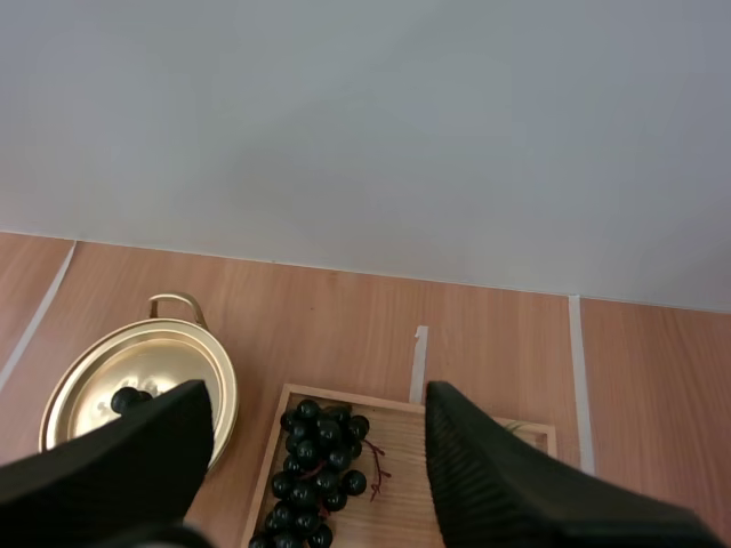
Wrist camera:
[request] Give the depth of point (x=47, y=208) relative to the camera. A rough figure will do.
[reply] 0.51 m
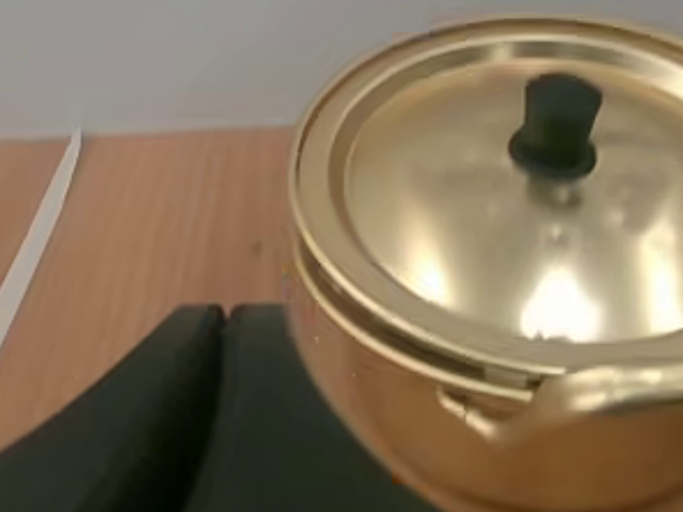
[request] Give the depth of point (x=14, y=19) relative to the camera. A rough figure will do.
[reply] 0.46 m
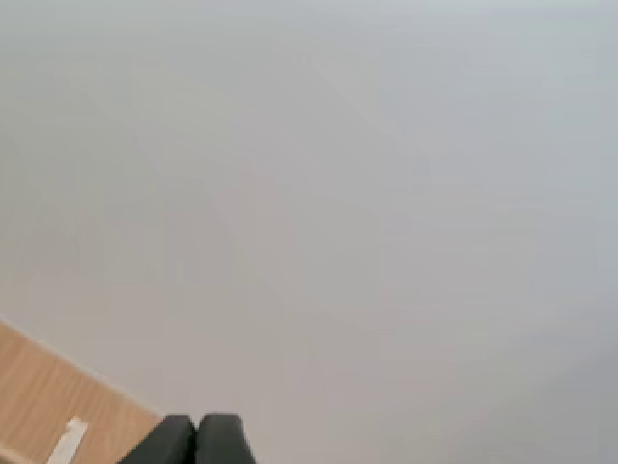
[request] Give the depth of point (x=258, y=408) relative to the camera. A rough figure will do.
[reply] 0.50 m
